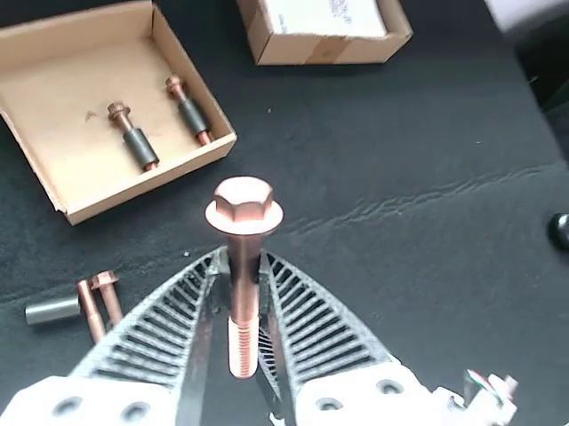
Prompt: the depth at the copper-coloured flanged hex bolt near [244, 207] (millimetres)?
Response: Approx. 120 mm

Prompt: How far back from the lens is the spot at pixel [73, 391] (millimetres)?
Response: Approx. 75 mm

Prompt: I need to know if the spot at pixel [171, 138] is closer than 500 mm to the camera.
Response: Yes

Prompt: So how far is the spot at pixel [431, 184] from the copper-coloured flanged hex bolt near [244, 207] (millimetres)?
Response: Approx. 437 mm

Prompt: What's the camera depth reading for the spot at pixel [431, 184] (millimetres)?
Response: Approx. 507 mm

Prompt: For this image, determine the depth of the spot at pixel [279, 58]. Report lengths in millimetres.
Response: Approx. 460 mm

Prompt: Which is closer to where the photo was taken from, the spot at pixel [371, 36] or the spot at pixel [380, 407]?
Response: The spot at pixel [380, 407]

